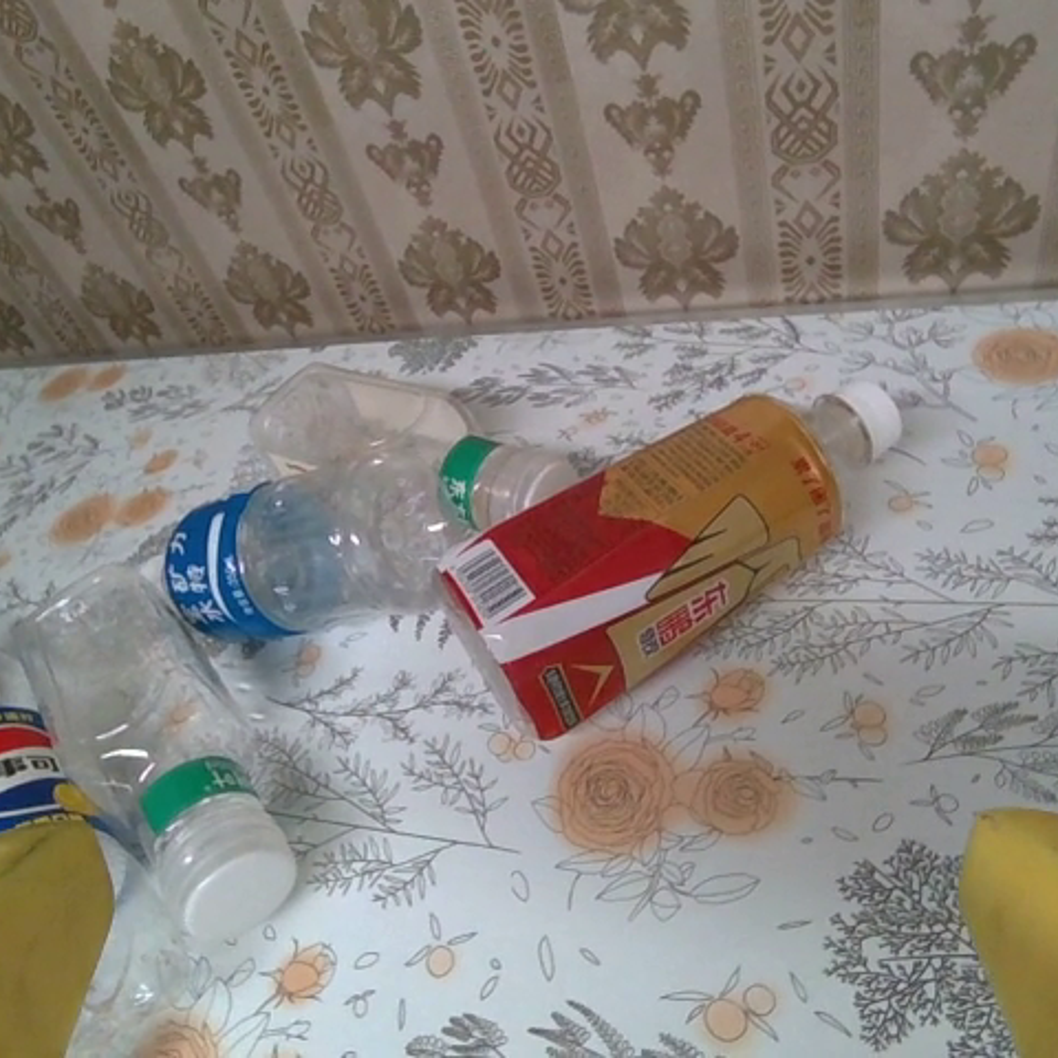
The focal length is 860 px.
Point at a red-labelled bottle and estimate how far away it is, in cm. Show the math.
Position in the image: (662, 563)
Endpoints: (630, 454), (735, 612)
Size in pixels = √((735 − 630)² + (612 − 454)²) = 190 px
True size ≈ 6.8 cm
Depth = focal length × true size / size in pixels = 860 × 6.8 / 190 = 30.8 cm
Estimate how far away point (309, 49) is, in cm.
45.1
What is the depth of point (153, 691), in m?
0.316
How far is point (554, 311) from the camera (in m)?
0.532
